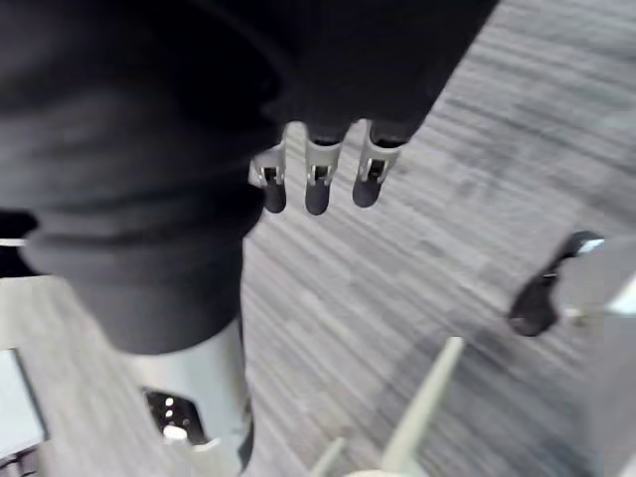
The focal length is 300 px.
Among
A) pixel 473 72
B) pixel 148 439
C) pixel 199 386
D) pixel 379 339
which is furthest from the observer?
pixel 148 439

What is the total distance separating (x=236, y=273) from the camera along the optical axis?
7.1 centimetres

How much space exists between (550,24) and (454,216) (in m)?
0.332

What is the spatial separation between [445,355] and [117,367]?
157.7 cm

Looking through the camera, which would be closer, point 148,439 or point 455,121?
point 455,121

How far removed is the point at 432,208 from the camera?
587 millimetres

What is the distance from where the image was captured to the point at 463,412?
1.897 feet

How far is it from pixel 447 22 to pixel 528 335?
2.005ft

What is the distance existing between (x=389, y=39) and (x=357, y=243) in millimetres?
652

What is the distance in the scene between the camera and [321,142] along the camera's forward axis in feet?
0.450

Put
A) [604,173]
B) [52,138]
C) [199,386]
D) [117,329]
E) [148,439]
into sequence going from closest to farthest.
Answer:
[52,138] → [117,329] → [199,386] → [604,173] → [148,439]

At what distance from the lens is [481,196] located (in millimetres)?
539

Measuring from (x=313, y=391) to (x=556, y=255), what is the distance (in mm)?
607

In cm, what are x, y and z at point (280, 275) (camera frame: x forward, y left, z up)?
(82.9, 7.8, -6.8)

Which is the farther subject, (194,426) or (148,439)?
(148,439)

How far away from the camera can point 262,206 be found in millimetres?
66

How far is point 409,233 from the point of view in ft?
2.025

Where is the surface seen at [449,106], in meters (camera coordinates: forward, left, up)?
(0.559, -0.262, 0.269)

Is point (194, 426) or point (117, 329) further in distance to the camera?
point (194, 426)

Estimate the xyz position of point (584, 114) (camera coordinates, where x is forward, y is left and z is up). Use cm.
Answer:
(45.3, -42.3, 21.0)

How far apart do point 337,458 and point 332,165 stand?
2.695 ft

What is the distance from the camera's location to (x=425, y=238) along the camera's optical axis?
599 millimetres

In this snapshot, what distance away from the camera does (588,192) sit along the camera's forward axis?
1.496ft
